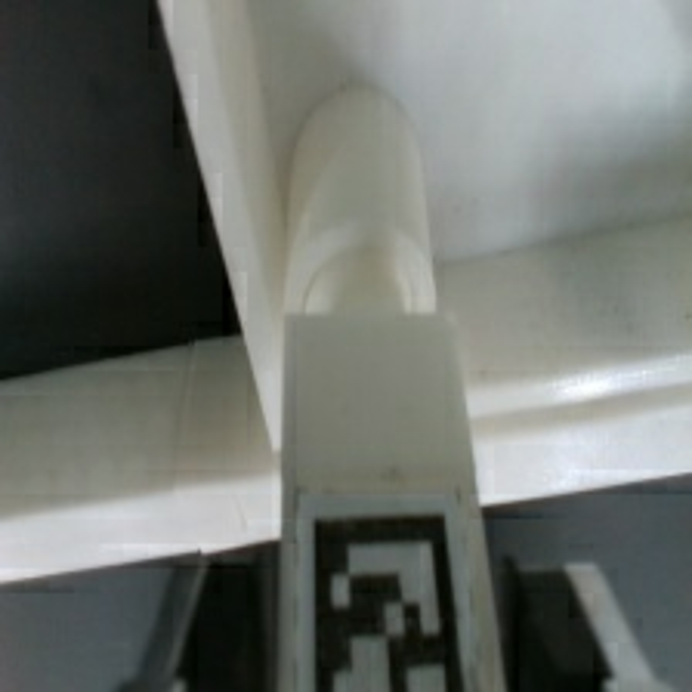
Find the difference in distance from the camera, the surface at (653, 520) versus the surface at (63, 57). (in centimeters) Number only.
10.7
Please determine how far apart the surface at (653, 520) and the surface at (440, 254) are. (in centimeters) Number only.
14.5
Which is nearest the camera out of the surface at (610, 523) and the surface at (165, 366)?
surface at (165, 366)
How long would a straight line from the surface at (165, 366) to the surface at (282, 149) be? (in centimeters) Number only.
5.7
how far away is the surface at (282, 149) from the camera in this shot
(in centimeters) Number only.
12.2
